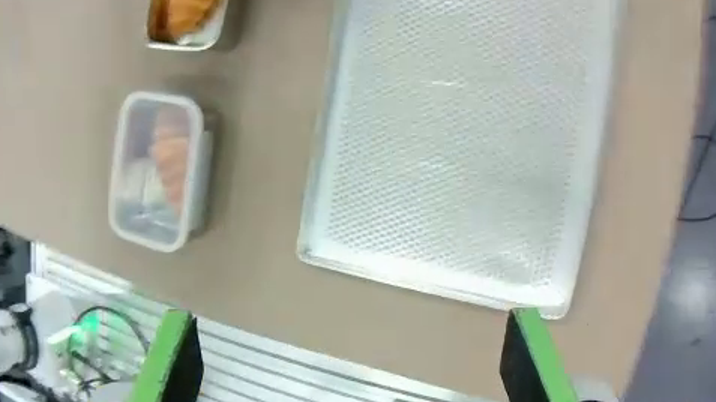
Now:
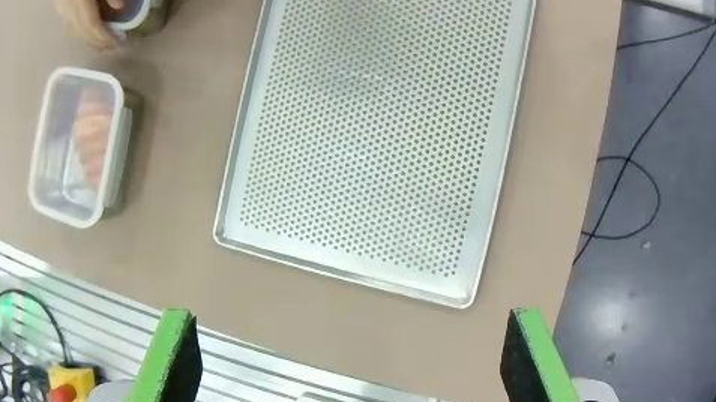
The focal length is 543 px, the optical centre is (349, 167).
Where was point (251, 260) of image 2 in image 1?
[341, 276]
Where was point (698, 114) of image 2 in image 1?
out of view
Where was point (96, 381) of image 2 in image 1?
hidden
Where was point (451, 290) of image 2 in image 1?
[545, 300]
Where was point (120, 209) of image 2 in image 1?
[205, 231]
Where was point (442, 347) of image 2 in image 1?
hidden
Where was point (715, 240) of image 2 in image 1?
out of view
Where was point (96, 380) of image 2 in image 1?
hidden
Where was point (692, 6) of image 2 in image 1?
out of view
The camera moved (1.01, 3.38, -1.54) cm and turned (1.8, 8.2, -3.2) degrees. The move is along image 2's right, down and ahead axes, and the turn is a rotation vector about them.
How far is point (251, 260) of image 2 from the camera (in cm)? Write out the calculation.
Match in image 1: (341, 276)
Lens distortion: small
Without the rotation = (341, 276) rotated by (-1.8, -8.2, 3.2) degrees = (256, 293)
Parallax in y = 293 − 260 = 33 px
Pixels from centre = 293 − 167 = 126 px
Depth = (focal length × move down − pixels from centre × move ahead) / parallax = (543 × 3.38 − 126 × (-1.54)) / 33 = (1835.34 − (-194.04)) / 33 = 2029.38 / 33 = 61.5 cm
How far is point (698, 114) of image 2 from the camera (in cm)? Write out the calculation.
Match in image 1: out of view, so can't triangulate
Estimated depth ≈ 128.3 cm
